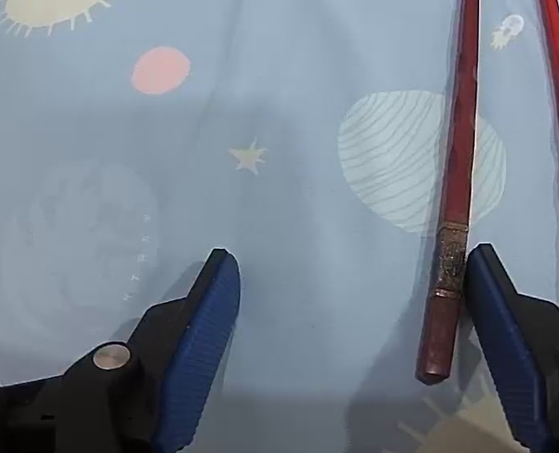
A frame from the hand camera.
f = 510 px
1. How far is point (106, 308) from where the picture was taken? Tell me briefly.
It's roughly 12.7 cm from the lens.
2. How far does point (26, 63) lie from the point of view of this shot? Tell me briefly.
Somewhere near 16.4 cm.
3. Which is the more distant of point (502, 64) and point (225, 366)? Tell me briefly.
Farther: point (502, 64)
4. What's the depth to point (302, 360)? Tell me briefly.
The depth is 11.8 cm.
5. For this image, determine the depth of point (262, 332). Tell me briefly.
The camera is 12.1 cm from point (262, 332).
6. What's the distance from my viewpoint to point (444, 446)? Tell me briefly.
I'd say 10.6 cm.
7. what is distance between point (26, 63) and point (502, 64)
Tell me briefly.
~16.8 cm
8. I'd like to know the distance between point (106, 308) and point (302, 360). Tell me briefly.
About 5.2 cm, straight-line.
